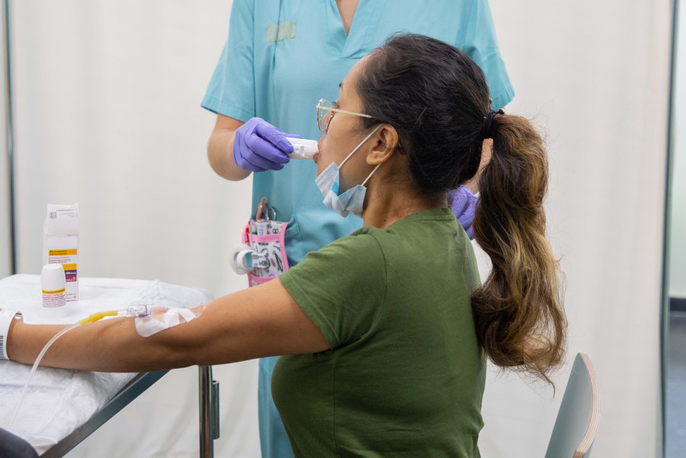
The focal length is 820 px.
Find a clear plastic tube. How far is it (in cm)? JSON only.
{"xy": [91, 318], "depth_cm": 111.3}
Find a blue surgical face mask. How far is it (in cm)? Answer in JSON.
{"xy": [349, 195], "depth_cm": 120.4}
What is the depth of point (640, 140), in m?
1.91
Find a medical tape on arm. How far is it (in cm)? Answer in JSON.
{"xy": [165, 320], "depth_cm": 103.4}
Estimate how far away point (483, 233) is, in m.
1.17
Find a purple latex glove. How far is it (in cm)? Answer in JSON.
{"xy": [261, 146], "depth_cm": 134.7}
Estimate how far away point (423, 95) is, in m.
1.10
